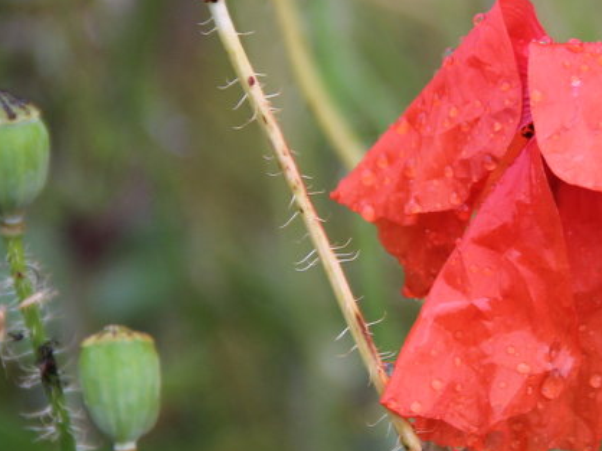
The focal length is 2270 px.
1. Work out how far the red poppy flower near [555, 234] is from the camera's viewpoint.
1: 134 millimetres
2: 90 millimetres
3: 200 millimetres
4: 60 millimetres
3
2. Camera distance of the poppy petal near [494, 329]?
1: 650 millimetres
2: 356 millimetres
3: 1187 millimetres
4: 195 millimetres
4
3. How long would a straight line from the poppy petal near [494, 329] to the red poppy flower near [555, 234] be? Roughly is fine.
11 millimetres
